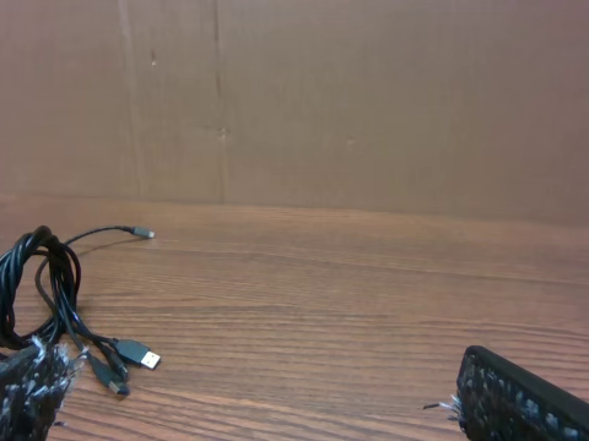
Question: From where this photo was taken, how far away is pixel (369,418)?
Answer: Maybe 29 centimetres.

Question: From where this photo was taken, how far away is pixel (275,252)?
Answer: Maybe 50 centimetres.

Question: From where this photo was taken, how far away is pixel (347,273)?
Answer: Maybe 46 centimetres.

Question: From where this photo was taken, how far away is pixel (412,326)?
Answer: Maybe 38 centimetres.

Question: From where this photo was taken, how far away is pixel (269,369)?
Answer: Maybe 33 centimetres.

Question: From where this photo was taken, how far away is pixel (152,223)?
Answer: Maybe 57 centimetres.

